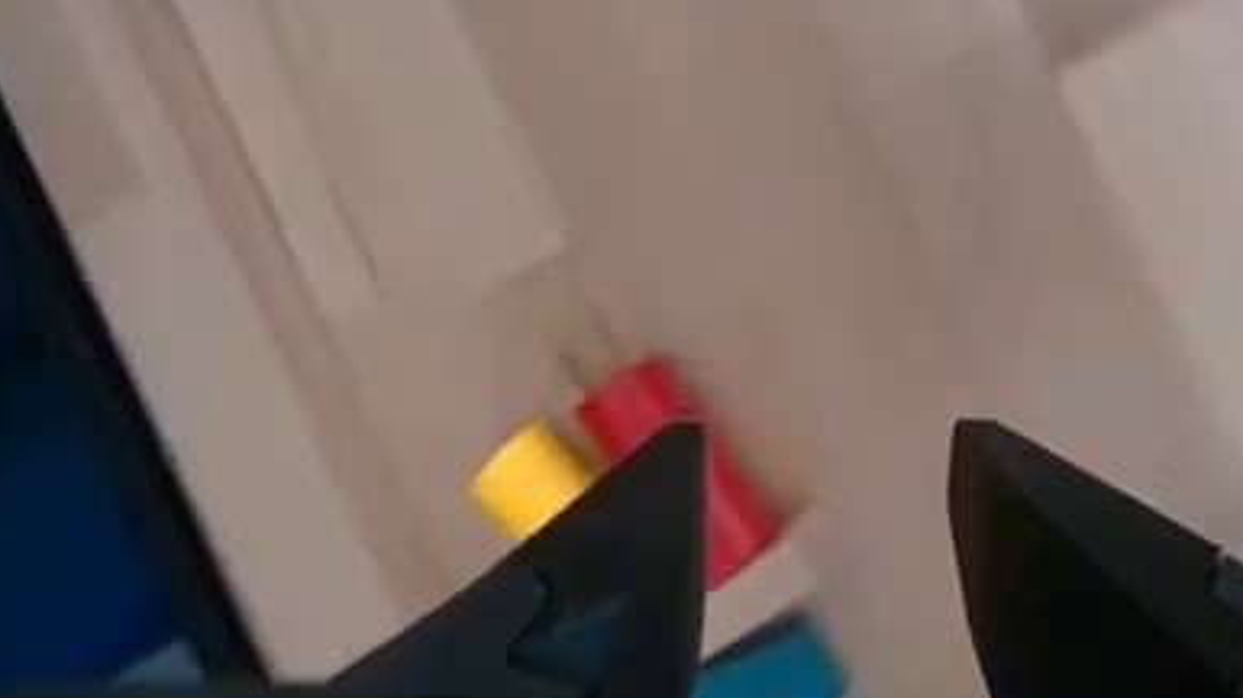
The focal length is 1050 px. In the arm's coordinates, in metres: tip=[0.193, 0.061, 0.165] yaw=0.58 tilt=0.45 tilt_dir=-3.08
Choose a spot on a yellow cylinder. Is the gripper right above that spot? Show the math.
Yellow cylinder: pixel (534, 476)
Where the gripper would land: (1035, 280)
Error right in the picture ~ -0.127 m
Error up in the picture ~ -0.058 m
Picture right, in the arm's axes = (cos(yaw), sin(yaw)) = (cos(0.58), sin(0.58)) = (0.836, 0.548)
Picture up, in the arm's axes = (-sin(yaw), cos(yaw)) = (-0.548, 0.836)
Move = error right * picture right + error up * picture up = -0.127 * (0.836, 0.548) + (-0.058) * (-0.548, 0.836) = (-0.074, -0.118) m
Target = tip + move = (0.193, 0.061) + (-0.074, -0.118) = (0.119, -0.057) m
Distance to move = sqrt((-0.074)**2 + (-0.118)**2) = 0.139 m
Lined up (within 0.02 m)? 0.139 >= 0.02, so no
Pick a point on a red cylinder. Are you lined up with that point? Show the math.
Red cylinder: pixel (644, 402)
Where the gripper would land: (1035, 280)
Error right in the picture ~ -0.096 m
Error up in the picture ~ -0.035 m
Picture right, in the arm's axes = (cos(yaw), sin(yaw)) = (cos(0.58), sin(0.58)) = (0.836, 0.548)
Picture up, in the arm's axes = (-sin(yaw), cos(yaw)) = (-0.548, 0.836)
Move = error right * picture right + error up * picture up = -0.096 * (0.836, 0.548) + (-0.035) * (-0.548, 0.836) = (-0.061, -0.082) m
Target = tip + move = (0.193, 0.061) + (-0.061, -0.082) = (0.132, -0.021) m
Distance to move = sqrt((-0.061)**2 + (-0.082)**2) = 0.102 m
Lined up (within 0.02 m)? 0.102 >= 0.02, so no
